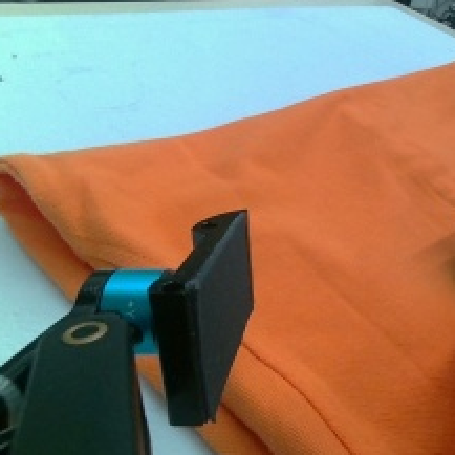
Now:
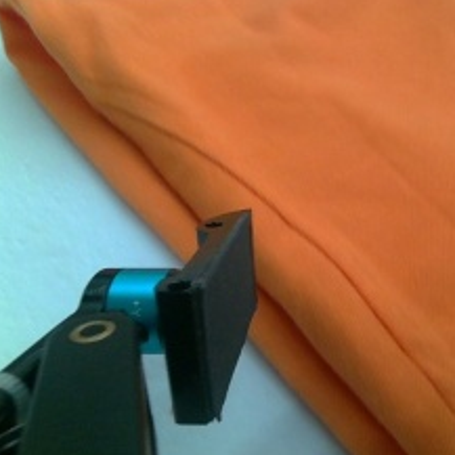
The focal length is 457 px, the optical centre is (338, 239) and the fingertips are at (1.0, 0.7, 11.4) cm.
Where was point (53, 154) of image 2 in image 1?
[41, 302]
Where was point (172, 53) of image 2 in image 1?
[149, 204]
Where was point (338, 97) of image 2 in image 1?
[295, 235]
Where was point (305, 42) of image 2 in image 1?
[264, 186]
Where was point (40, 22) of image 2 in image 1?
[37, 189]
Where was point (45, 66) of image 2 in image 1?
[36, 223]
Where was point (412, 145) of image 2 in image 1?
[359, 276]
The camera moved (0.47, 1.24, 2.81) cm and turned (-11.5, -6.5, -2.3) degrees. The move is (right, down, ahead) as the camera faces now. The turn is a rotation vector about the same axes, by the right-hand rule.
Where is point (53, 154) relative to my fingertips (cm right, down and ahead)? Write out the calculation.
Same point in image 1: (41, 302)
Lens distortion: small
Without the rotation = (41, 302) rotated by (11.5, 6.5, 2.3) degrees = (111, 199)
Disparity in x = 111 - 53 = 58 px
Pixels from centre = 111 - 338 = -227 px
Depth = (focal length * move right - pixels from centre * move ahead) / disparity = (457 * 0.47 - (-227) * 2.81) / 58 = (214.79 - (-637.87)) / 58 = 852.66 / 58 = 14.7 cm
Right of the camera = (x - centre x) * depth / focal length = (53 - 338) * 14.7 / 457 = -9.2 cm
Down from the camera = (y - centre y) * depth / focal length = (154 - 239) * 14.7 / 457 = -2.7 cm
Offset = (right, down, depth) - fingertips = (-9.2, -2.7, 14.7) - (1.0, 0.7, 11.4) = (-10.2, -3.4, 3.3) cm
Between the fingers? no
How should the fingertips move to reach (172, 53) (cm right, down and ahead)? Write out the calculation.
Same point in image 1: (149, 204)
Lens distortion: small
Without the rotation = (149, 204) rotated by (11.5, 6.5, 2.3) degrees = (205, 106)
Disparity in y = 106 - 53 = 53 px
Pixels from centre = 106 - 239 = -133 px
Depth = (focal length * move down - pixels from centre * move ahead) / disparity = (457 * 1.24 - (-133) * 2.81) / 53 = (566.68 - (-373.73)) / 53 = 940.41 / 53 = 17.7 cm
Right of the camera = (x - centre x) * depth / focal length = (172 - 338) * 17.7 / 457 = -6.4 cm
Down from the camera = (y - centre y) * depth / focal length = (53 - 239) * 17.7 / 457 = -7.2 cm
Offset = (right, down, depth) - fingertips = (-6.4, -7.2, 17.7) - (1.0, 0.7, 11.4) = (-7.4, -7.9, 6.3) cm
Between the fingers? no
